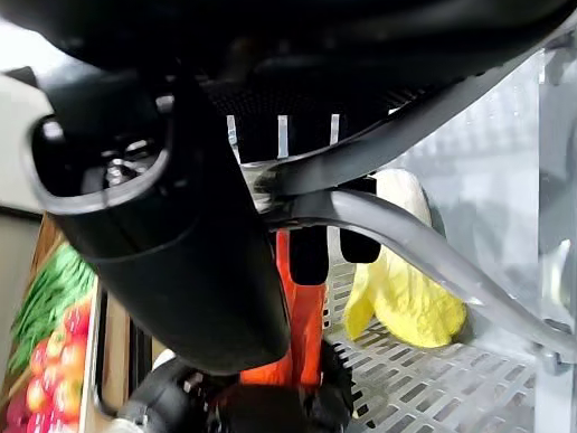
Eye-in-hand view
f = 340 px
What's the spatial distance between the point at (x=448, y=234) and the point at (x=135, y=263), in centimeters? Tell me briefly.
distance from the point at (x=448, y=234) to the point at (x=135, y=263) is roughly 36.7 cm

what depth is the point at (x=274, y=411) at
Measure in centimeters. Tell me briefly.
The point at (x=274, y=411) has a depth from the camera of 19.7 cm.

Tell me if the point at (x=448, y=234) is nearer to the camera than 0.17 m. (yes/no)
No

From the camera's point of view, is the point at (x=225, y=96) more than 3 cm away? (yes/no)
Yes

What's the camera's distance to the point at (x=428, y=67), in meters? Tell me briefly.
From where the picture was taken, the point at (x=428, y=67) is about 0.054 m away.

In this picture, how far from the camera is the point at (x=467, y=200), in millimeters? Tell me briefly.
The estimated depth of the point at (x=467, y=200) from the camera is 354 mm.

